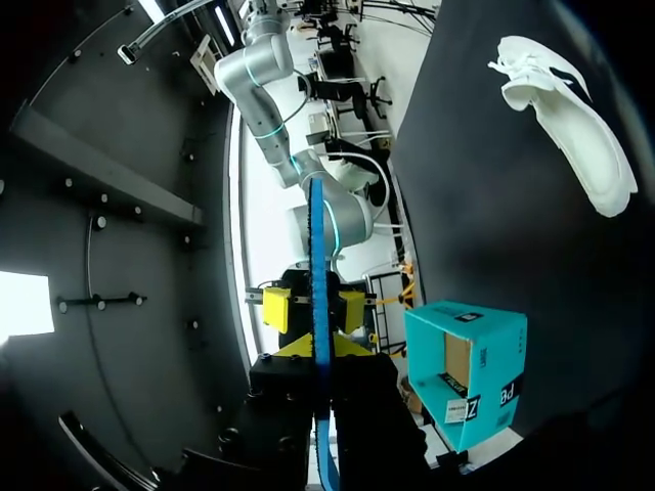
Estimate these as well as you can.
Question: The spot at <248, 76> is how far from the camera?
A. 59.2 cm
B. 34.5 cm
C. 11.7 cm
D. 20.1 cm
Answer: B

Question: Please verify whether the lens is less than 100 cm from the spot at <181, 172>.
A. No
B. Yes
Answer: A

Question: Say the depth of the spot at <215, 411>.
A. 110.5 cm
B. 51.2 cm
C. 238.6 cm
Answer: C

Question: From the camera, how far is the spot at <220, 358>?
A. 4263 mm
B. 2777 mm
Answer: B

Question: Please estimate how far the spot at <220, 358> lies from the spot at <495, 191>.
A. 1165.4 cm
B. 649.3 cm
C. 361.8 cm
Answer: C

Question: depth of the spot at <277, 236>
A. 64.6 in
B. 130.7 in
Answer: B

